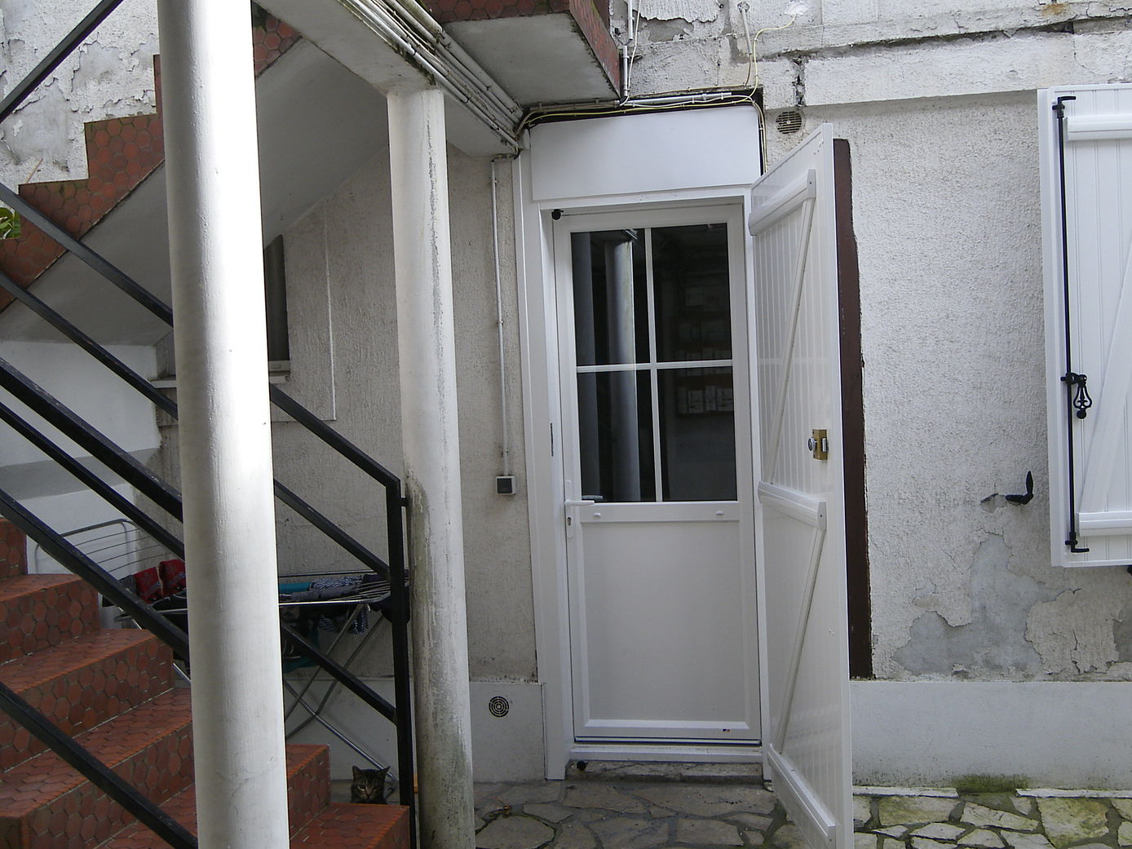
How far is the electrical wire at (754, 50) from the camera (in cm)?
409.0
